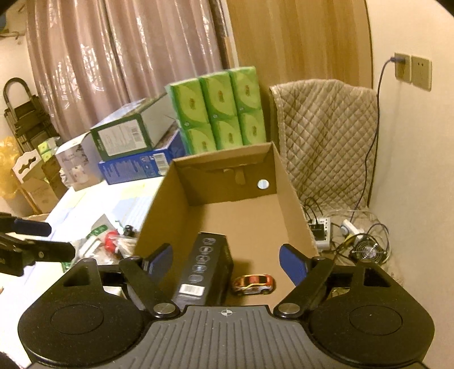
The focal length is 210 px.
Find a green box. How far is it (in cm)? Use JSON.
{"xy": [185, 92], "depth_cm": 50.4}
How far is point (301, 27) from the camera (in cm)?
48.9
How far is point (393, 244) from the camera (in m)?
0.60
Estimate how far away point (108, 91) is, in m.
1.36
